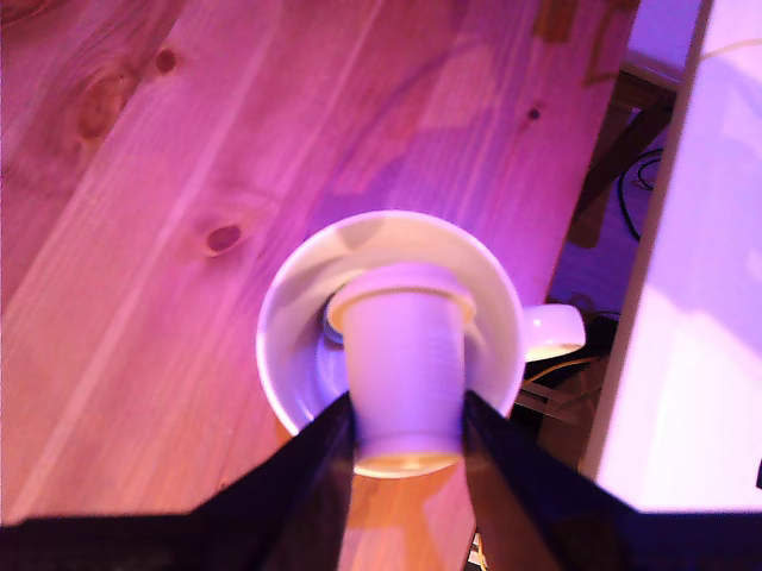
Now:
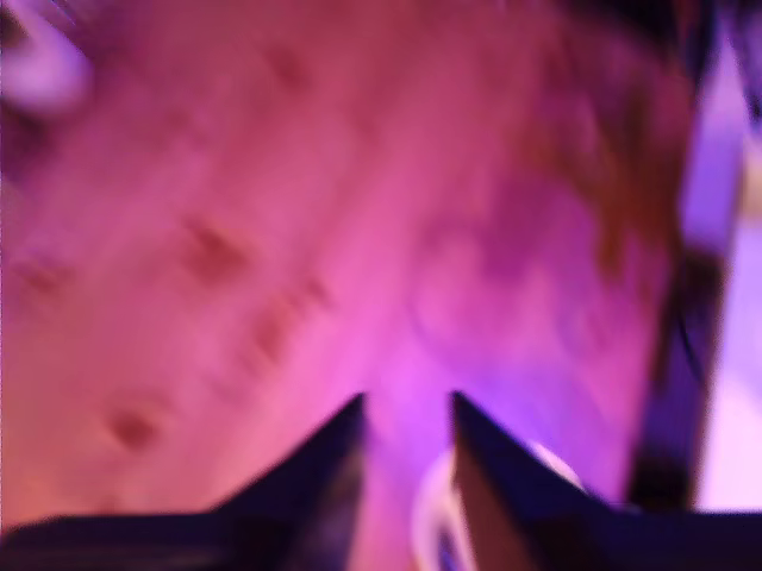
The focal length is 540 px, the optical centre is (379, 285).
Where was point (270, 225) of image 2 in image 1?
out of view
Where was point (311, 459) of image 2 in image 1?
on the gripper
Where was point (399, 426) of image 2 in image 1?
[254, 213]
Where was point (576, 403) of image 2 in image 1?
[489, 180]
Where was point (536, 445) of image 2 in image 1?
[434, 232]
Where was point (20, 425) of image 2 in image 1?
out of view
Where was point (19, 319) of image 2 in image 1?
out of view
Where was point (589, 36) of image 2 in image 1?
out of view
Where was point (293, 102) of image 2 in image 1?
out of view
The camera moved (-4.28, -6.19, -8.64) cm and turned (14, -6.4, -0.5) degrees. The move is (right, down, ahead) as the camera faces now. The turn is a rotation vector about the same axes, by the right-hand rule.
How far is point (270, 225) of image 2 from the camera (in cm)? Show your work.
Same point in image 1: out of view, so can't triangulate
Depth ≈ 43.2 cm
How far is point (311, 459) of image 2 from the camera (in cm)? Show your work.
Same point in image 1: it moves with the camera, so can't triangulate
Depth ≈ 9.7 cm
